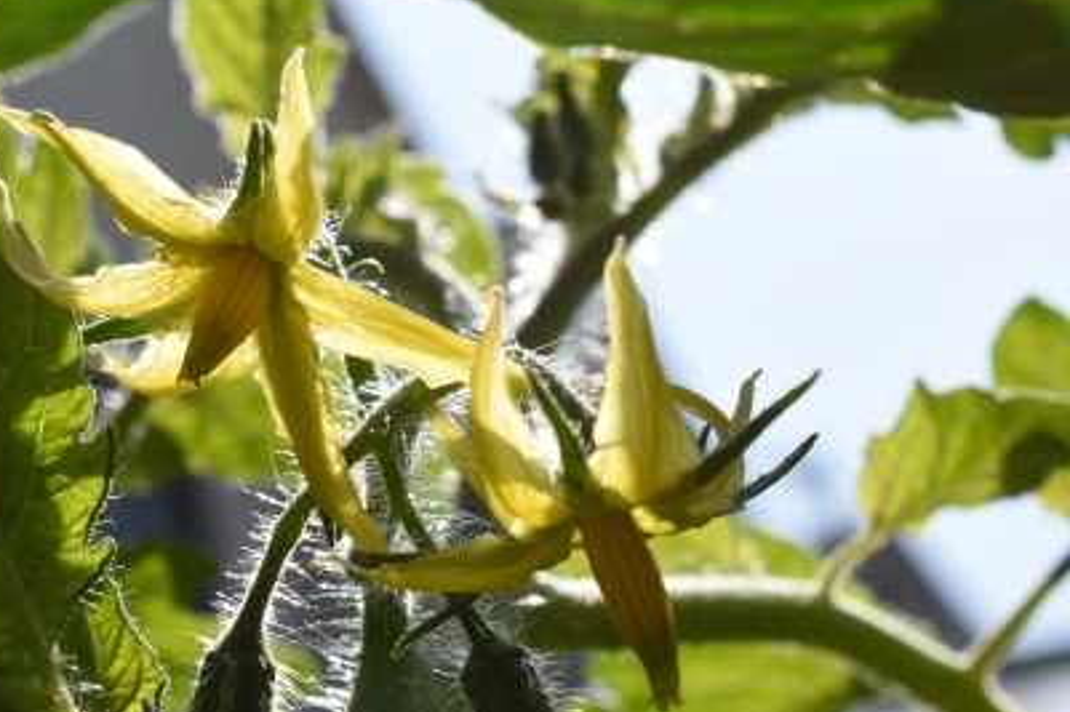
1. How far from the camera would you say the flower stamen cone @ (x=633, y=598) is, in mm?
Approx. 126 mm.
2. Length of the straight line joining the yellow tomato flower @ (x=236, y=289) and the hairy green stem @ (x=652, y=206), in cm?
Approx. 4.5 cm.
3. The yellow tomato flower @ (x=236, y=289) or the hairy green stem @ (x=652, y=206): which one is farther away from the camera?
The hairy green stem.
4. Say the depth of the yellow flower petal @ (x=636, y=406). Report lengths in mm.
Approx. 126 mm.
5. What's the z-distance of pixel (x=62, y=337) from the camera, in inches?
Approx. 4.9 in.
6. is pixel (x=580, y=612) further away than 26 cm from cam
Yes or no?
No.
